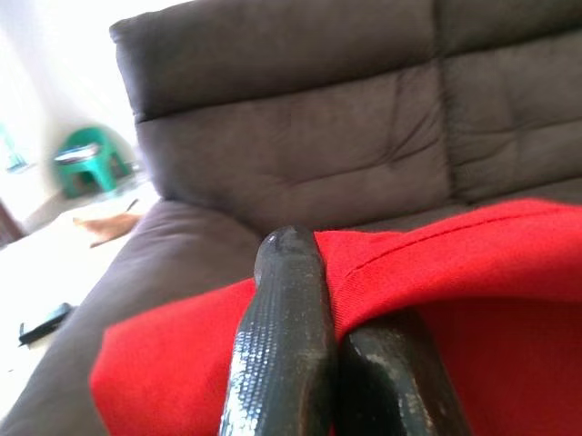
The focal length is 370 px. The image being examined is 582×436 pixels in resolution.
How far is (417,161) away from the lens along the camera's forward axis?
0.849 m

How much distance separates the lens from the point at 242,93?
822 millimetres

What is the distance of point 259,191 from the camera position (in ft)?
2.718

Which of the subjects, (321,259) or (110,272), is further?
(110,272)

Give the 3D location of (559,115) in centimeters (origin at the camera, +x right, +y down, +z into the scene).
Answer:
(61.2, -23.6, 83.8)

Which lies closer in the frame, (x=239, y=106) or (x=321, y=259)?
(x=321, y=259)

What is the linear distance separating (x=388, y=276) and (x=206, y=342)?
0.051 m

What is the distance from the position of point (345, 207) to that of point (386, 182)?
110 mm

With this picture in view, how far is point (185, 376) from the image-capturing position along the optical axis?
8.6cm

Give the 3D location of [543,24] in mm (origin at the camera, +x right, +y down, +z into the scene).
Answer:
(557, -431, 813)

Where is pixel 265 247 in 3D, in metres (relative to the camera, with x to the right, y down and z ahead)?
(-0.006, 0.007, 0.087)

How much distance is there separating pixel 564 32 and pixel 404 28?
0.370 m

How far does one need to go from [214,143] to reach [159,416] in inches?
30.64

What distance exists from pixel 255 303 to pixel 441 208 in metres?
0.874

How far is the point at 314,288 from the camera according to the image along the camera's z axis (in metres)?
0.061

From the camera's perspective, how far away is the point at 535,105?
83.4 centimetres

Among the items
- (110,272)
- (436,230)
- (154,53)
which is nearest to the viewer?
(436,230)

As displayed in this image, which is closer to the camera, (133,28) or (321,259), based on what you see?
(321,259)

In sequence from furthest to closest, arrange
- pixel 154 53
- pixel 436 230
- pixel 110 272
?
pixel 154 53 > pixel 110 272 > pixel 436 230

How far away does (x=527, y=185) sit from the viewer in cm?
85.7

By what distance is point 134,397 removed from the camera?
8.8 cm

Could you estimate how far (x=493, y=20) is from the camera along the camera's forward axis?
804 millimetres

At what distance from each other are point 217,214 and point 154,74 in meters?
0.333
